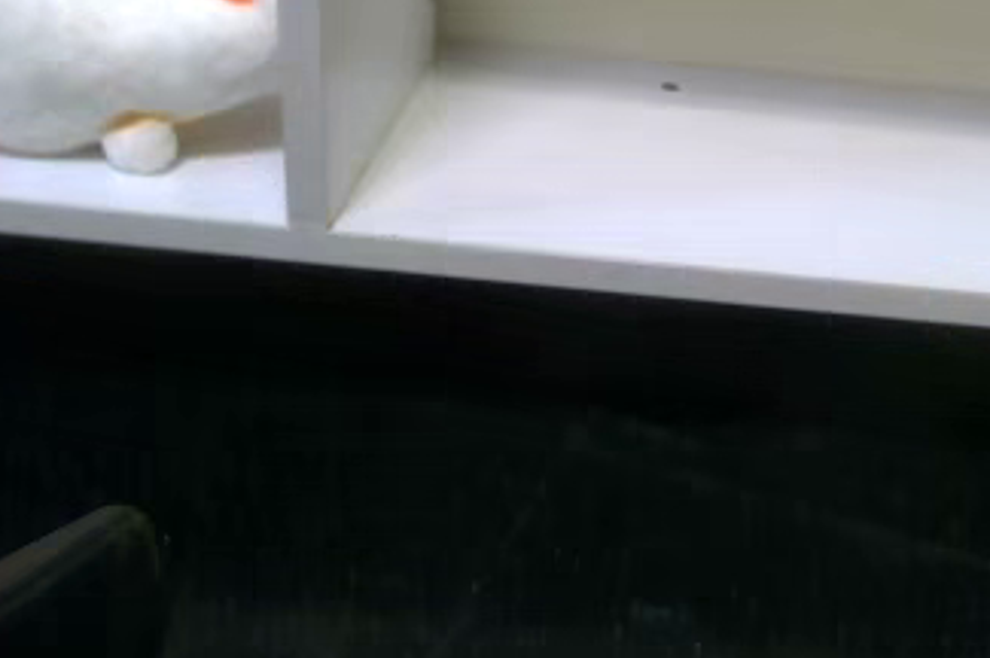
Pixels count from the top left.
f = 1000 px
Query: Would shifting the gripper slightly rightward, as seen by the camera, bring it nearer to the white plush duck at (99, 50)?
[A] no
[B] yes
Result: A
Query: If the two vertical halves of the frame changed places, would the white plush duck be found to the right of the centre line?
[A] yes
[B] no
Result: A
